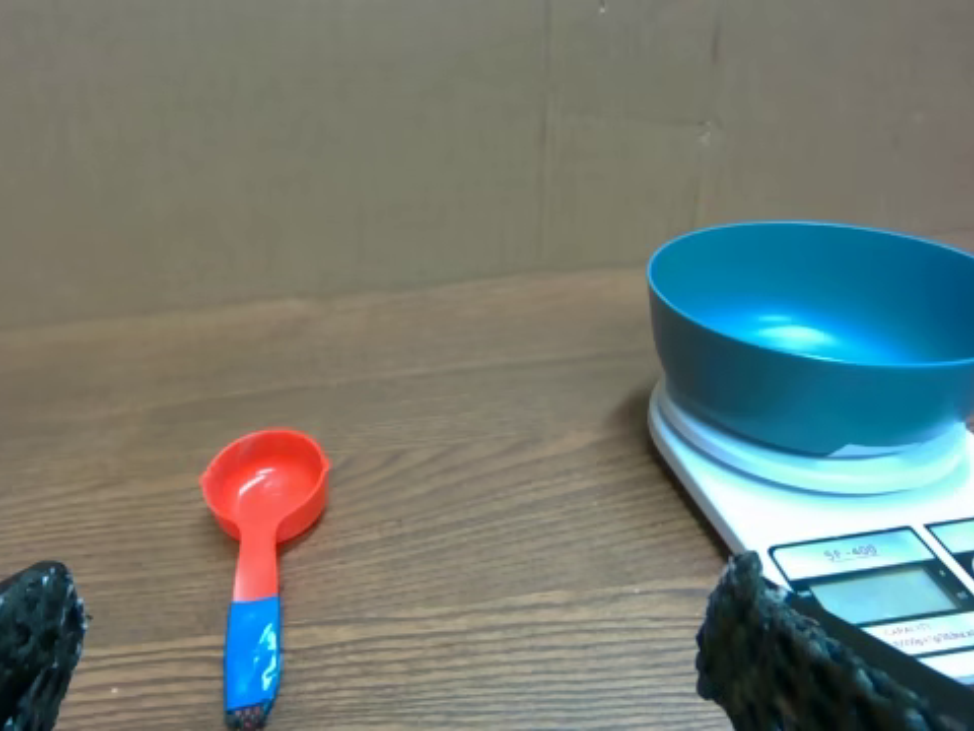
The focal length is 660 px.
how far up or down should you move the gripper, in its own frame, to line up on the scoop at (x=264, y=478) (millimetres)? 144mm down
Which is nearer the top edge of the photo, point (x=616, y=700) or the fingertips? the fingertips
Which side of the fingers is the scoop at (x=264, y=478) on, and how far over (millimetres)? 77mm left
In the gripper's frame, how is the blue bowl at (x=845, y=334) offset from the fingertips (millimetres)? 257mm right, 78mm down and 280mm forward
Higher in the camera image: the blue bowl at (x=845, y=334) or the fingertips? the blue bowl at (x=845, y=334)
